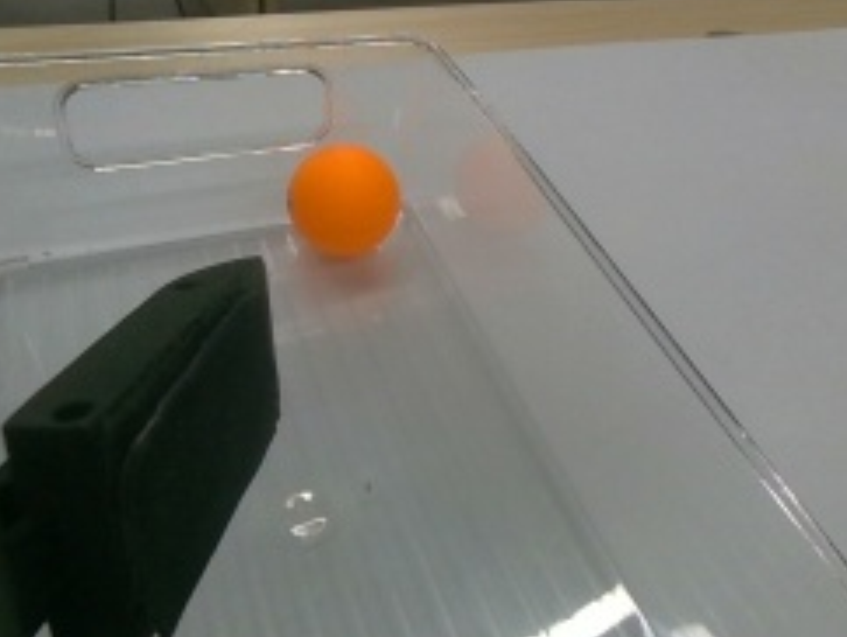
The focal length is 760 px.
Operator: I need the width of the ball at (344, 201). [millimeters] Tell me briefly.
Robot: About 40 millimetres, judging by the image.
Operator: How far is the ball at (344, 201) from me, looking through this camera? [millimeters] Answer in a sentence.
Robot: I'd say 262 millimetres.
